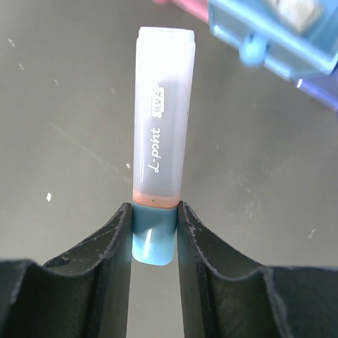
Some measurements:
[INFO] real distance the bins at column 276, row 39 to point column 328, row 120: 10 centimetres
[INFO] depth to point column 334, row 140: 22 centimetres
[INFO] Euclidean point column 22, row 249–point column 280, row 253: 26 centimetres
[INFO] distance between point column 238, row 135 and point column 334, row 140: 7 centimetres
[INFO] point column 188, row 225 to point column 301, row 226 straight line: 17 centimetres
